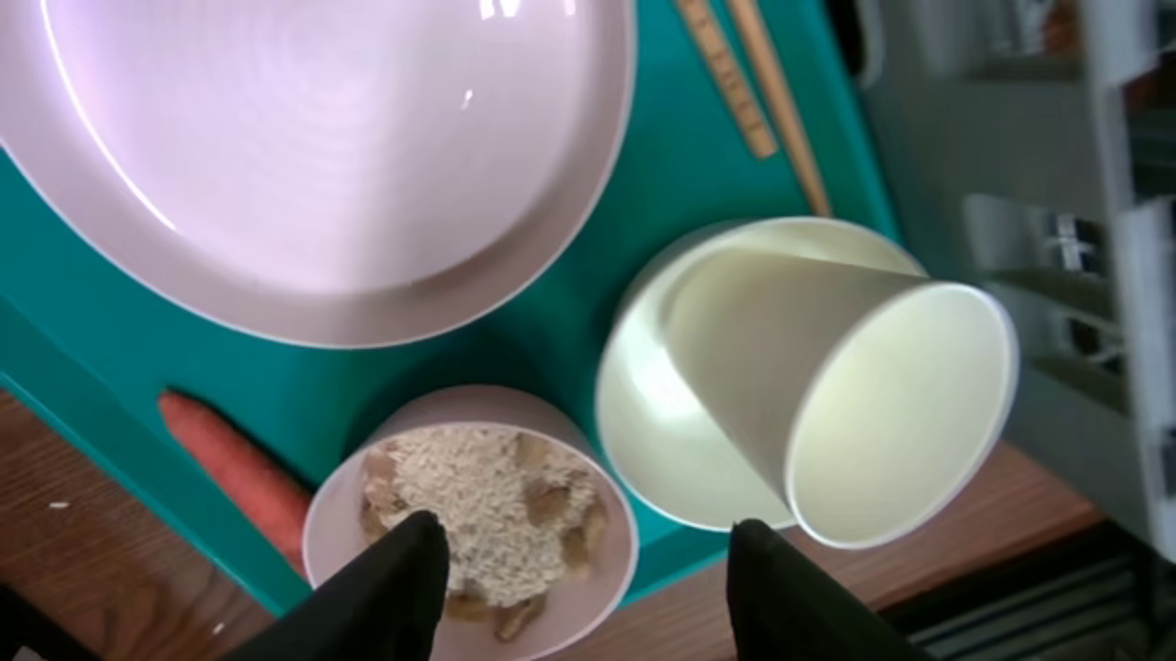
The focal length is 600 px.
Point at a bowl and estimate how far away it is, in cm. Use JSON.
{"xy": [467, 404], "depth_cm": 21.3}
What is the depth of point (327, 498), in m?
0.212
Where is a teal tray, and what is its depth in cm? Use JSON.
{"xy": [103, 346], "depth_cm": 22.1}
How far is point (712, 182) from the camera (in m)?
0.215
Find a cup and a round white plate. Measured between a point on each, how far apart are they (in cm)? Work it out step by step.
Cup: at (892, 419), depth ≈ 17.3 cm
Round white plate: at (357, 147), depth ≈ 19.8 cm
Offset across the image ≈ 18.7 cm
Depth offset = 19.8 - 17.3 = 2.5 cm
Total distance = √(offset across the image² + depth offset²) = √(18.7² + 2.5²) = 18.9 cm
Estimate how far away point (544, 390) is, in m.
0.245
